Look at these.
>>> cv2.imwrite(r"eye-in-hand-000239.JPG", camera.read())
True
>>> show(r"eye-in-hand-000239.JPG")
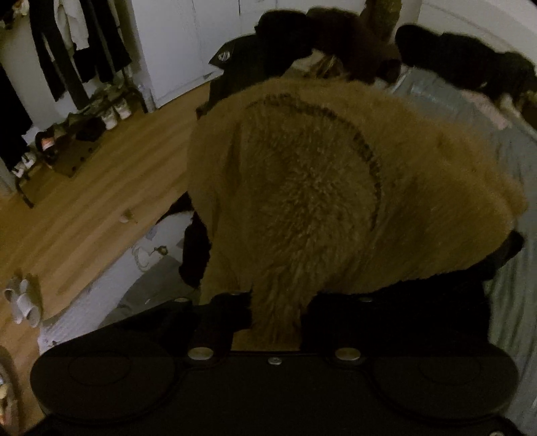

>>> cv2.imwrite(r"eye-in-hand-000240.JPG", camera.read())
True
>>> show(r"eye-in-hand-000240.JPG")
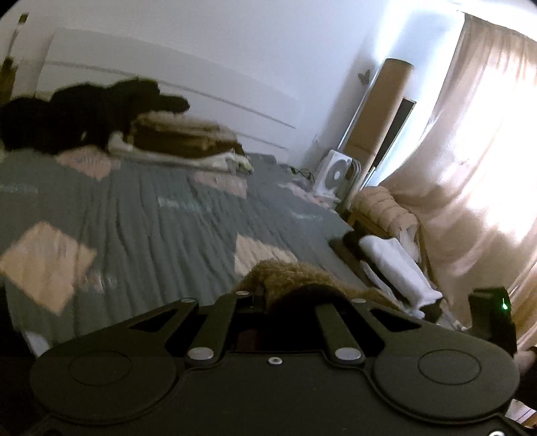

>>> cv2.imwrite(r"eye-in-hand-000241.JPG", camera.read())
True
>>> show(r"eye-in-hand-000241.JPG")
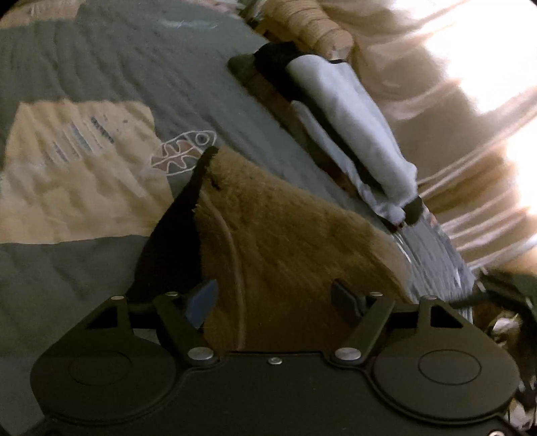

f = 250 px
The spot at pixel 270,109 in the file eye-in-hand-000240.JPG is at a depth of 154.3 cm.
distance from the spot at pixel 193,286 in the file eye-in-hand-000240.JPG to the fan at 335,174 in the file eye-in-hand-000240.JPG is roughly 154.6 cm
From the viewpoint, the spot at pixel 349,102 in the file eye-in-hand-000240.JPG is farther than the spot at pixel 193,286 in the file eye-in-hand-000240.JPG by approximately 146.1 cm.
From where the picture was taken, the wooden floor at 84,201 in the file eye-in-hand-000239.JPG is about 105.4 cm away.
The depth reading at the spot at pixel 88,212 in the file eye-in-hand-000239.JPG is 101.7 cm.
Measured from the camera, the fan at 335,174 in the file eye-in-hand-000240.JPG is 180.4 cm away.
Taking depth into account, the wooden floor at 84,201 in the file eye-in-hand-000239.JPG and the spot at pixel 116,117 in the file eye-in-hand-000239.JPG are 69.1 cm apart.
